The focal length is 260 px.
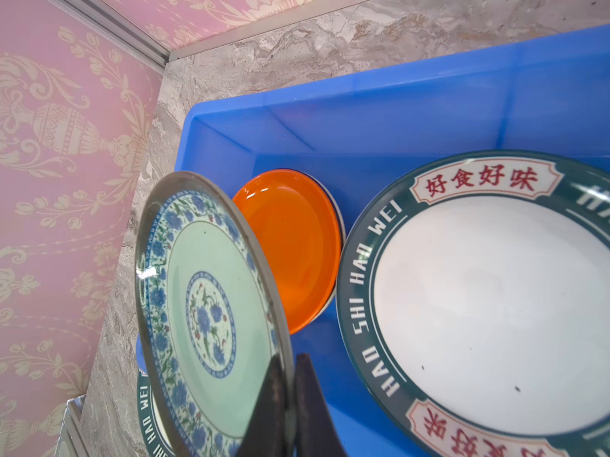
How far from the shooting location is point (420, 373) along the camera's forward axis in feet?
0.604

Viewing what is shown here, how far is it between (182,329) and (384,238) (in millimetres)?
158

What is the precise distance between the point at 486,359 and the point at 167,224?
21.3cm

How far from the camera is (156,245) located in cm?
16.4

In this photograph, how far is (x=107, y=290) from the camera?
55.3 cm

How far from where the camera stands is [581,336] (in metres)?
0.150

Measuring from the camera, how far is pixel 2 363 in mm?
434

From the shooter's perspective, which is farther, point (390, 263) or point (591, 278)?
point (390, 263)

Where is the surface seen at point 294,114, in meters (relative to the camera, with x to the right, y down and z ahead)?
(-0.008, -0.082, 0.196)

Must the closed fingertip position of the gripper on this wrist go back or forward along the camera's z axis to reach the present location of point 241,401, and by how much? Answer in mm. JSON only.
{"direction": "forward", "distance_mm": 32}

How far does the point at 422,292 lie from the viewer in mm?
194

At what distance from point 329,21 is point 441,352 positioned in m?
0.331

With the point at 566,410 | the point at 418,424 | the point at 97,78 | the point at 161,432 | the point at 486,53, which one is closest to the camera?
the point at 486,53

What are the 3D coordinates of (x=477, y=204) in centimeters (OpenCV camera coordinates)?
(11.4, -1.5, 18.1)

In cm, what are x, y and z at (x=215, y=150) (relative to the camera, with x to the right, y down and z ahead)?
(-9.7, -7.9, 26.9)

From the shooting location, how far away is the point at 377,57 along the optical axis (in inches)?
10.17

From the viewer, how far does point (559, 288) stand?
0.158 meters

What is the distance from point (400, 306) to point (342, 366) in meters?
0.079

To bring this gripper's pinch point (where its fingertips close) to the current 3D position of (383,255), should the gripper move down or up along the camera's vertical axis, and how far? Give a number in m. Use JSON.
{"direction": "up", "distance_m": 0.029}

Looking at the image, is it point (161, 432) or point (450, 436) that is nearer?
point (450, 436)

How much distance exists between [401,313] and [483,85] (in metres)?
0.142

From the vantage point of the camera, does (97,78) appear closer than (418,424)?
No

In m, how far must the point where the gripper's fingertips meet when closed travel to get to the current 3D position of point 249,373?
0.035

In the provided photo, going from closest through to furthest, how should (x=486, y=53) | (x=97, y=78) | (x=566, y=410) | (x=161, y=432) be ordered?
(x=486, y=53) < (x=566, y=410) < (x=161, y=432) < (x=97, y=78)

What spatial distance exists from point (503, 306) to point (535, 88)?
0.383 feet

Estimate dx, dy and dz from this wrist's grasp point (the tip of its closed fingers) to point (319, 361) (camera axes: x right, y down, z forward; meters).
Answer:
(0.020, 0.067, 0.148)

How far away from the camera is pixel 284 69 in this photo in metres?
0.322
